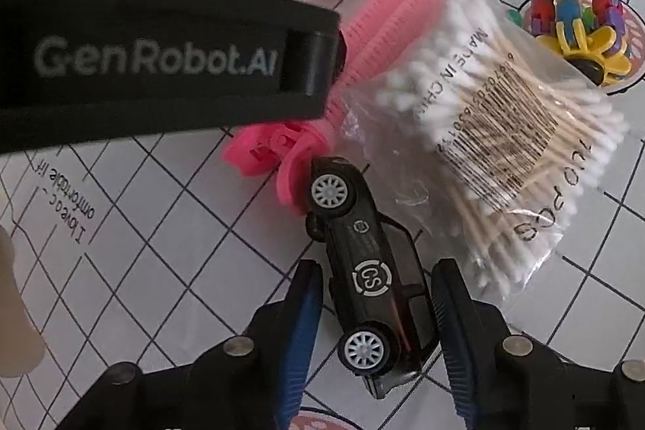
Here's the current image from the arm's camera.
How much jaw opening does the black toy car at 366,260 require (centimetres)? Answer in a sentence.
The black toy car at 366,260 has a width of 2.6 centimetres.

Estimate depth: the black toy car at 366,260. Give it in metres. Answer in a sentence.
The distance from the camera to the black toy car at 366,260 is 0.105 metres.

